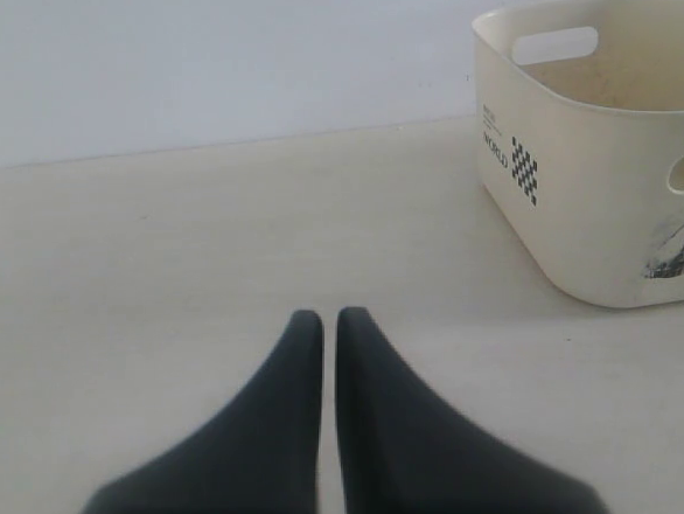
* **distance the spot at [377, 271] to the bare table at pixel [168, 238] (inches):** 8.0
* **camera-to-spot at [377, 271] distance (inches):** 17.8
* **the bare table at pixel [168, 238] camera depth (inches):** 20.6
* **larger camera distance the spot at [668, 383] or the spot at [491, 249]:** spot at [491, 249]
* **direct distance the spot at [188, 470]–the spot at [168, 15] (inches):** 24.5
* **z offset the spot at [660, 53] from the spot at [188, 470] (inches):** 16.9
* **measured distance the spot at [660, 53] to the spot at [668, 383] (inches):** 11.7
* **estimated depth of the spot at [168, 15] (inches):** 23.4
